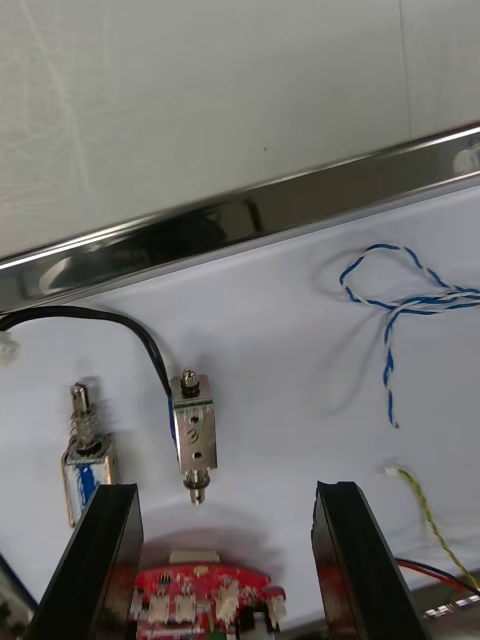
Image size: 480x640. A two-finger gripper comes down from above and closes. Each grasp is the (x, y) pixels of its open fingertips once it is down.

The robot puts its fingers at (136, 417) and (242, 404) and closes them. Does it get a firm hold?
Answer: Yes

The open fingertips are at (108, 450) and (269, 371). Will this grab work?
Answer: No

